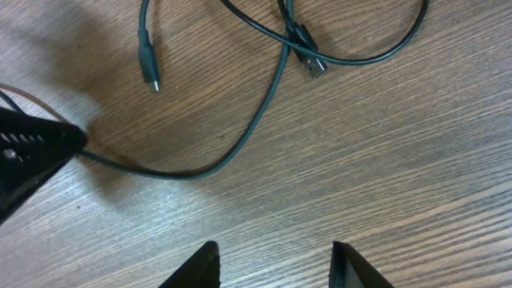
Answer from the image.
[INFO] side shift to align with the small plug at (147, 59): Left by 9.0 cm
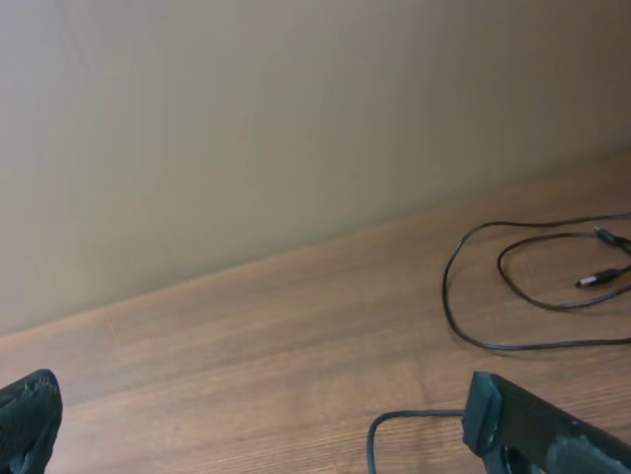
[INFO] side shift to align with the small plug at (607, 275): Right by 29.5 cm
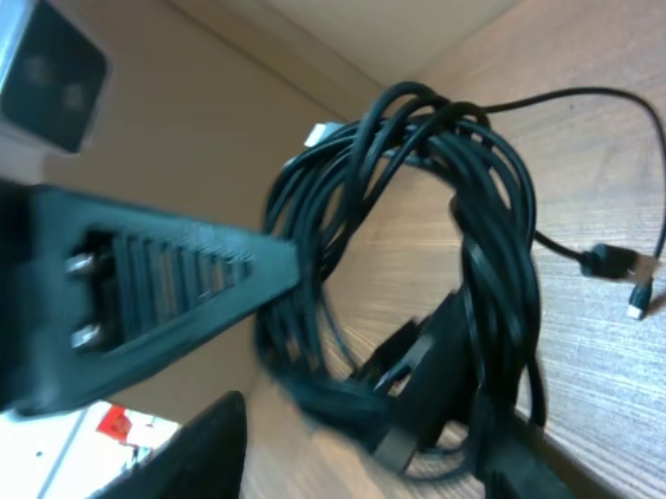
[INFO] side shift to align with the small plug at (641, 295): Right by 17.6 cm
